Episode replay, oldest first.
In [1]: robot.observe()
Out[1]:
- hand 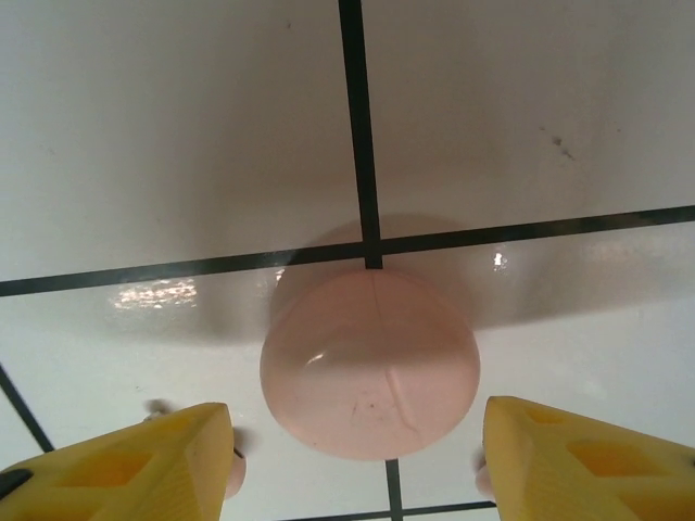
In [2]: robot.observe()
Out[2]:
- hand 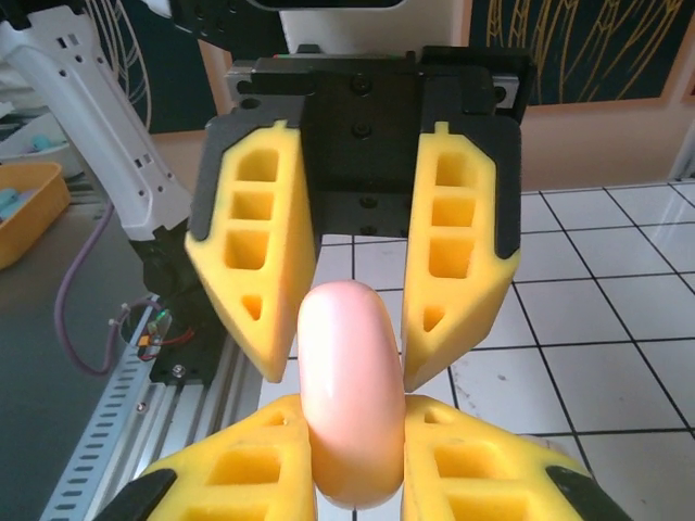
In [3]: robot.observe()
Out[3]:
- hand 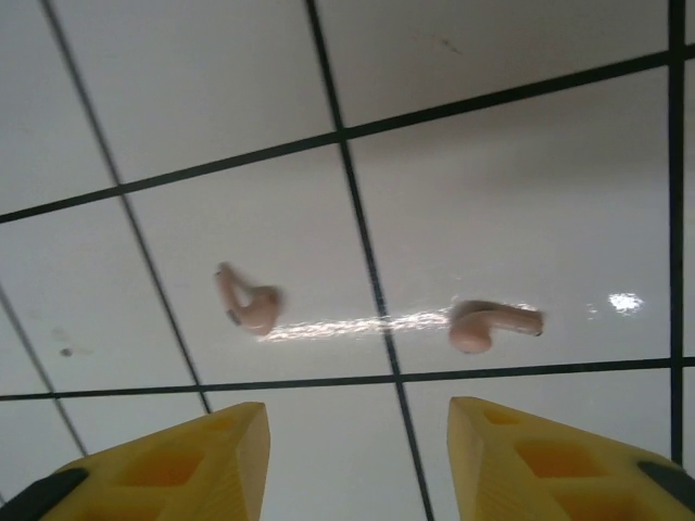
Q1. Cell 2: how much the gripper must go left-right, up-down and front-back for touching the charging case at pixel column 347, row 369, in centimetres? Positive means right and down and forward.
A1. [-0.2, -2.1, -0.7]

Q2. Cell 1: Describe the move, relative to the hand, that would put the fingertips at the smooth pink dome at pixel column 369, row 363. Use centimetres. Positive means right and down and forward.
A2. [+0.3, -1.5, +0.2]

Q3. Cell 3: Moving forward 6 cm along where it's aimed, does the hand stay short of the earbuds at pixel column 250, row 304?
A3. Yep

